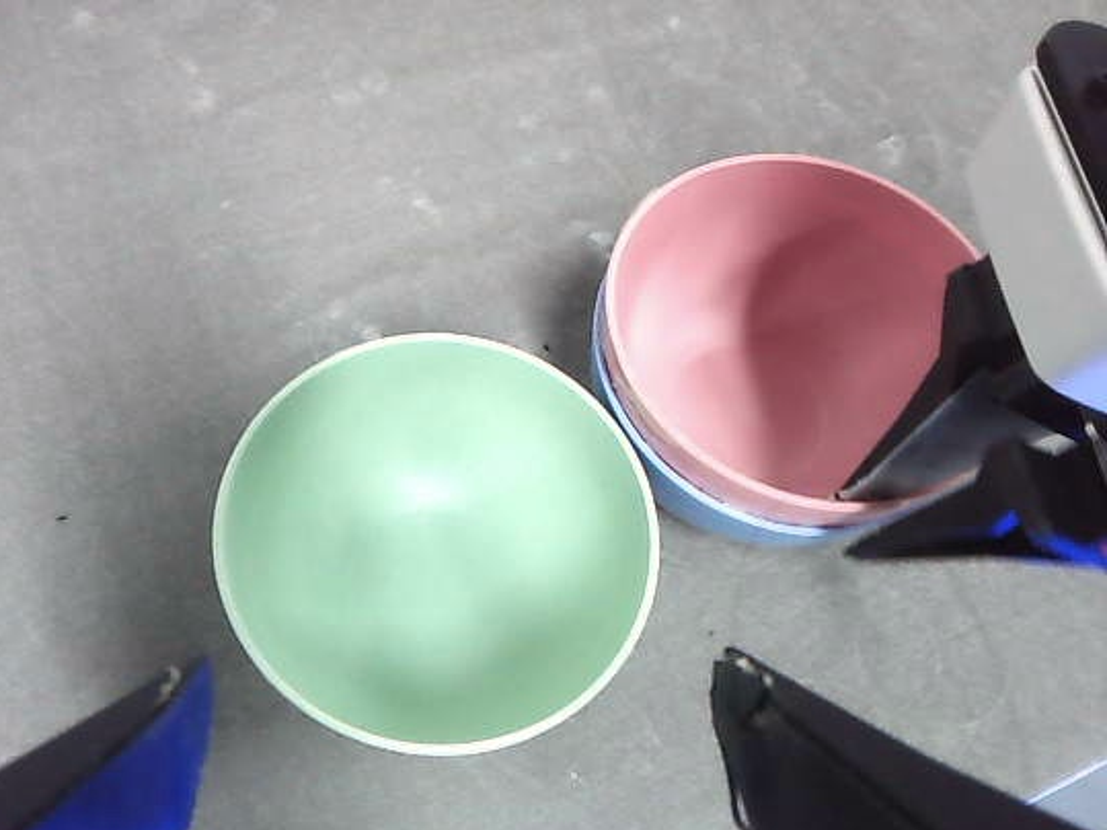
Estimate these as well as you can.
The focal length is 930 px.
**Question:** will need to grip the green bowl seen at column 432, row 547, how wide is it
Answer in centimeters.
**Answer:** approximately 15.1 centimeters

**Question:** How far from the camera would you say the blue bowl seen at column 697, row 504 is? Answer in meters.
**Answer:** approximately 0.343 meters

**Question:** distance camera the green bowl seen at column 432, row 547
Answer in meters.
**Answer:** approximately 0.395 meters

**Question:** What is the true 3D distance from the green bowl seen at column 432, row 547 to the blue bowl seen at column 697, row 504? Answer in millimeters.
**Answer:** approximately 113 millimeters

